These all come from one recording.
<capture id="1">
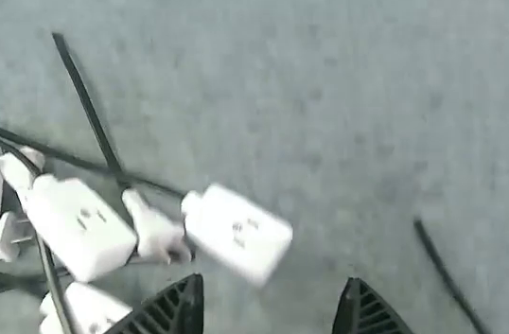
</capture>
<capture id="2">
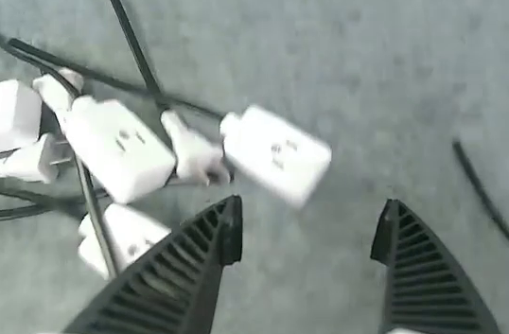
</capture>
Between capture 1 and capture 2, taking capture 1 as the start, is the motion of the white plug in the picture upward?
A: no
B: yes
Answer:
B
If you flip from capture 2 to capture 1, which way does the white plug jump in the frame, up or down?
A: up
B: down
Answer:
B
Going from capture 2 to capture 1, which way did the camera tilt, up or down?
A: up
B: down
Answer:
A
